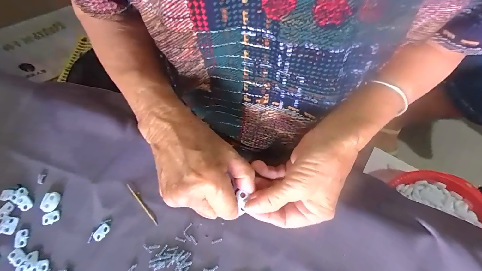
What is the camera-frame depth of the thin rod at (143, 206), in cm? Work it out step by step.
Edge pixels: (127, 183), (157, 224)
Real size across the view ≈ 5.9 cm
Size in pixels = √((157 - 127)² + (224 - 183)²) = 51 px
Focal length ≈ 230 px
Distance from the camera = focal length × real size / size in pixels = 230 × 5.9 / 51 = 26.6 cm
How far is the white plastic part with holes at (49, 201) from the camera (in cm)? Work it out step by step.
Edge pixels: (40, 202), (59, 202)
Real size across the view ≈ 2.2 cm
Size in pixels = 59 - 40 = 19 px
Distance from the camera = focal length × real size / size in pixels = 230 × 2.2 / 19 = 26.6 cm
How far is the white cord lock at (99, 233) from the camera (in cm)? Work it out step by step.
Edge pixels: (108, 224), (94, 240)
Real size across the view ≈ 2.3 cm
Size in pixels = √((108 - 94)² + (240 - 224)²) = 21 px
Distance from the camera = focal length × real size / size in pixels = 230 × 2.3 / 21 = 25.2 cm
